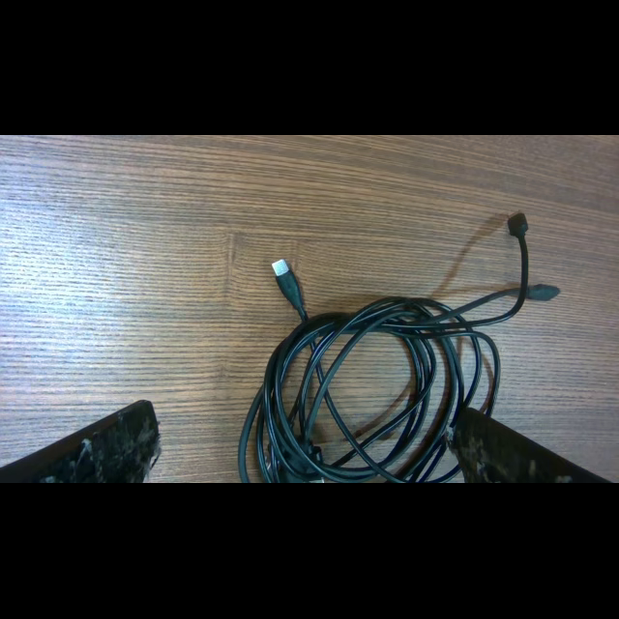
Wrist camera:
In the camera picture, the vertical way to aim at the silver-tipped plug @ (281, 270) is up.
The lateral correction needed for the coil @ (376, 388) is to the right.
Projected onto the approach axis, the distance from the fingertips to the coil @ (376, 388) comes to 84mm.
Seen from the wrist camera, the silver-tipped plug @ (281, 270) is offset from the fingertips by 15mm to the left.
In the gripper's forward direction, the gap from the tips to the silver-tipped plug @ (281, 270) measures 96mm.
